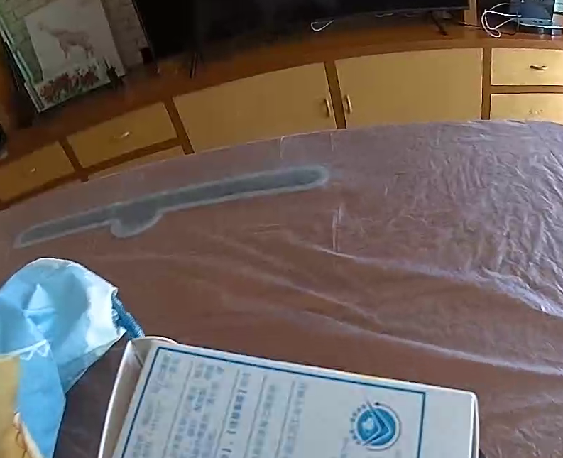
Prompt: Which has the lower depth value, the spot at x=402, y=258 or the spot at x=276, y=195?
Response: the spot at x=402, y=258

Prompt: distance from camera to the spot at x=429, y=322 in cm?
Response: approx. 19.1 centimetres

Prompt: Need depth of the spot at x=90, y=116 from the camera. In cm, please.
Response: approx. 154.6 centimetres

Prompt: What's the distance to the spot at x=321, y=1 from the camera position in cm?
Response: approx. 148.8 centimetres

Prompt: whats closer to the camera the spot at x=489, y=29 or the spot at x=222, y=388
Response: the spot at x=222, y=388

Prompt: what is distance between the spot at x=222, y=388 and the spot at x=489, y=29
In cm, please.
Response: approx. 175.3 centimetres

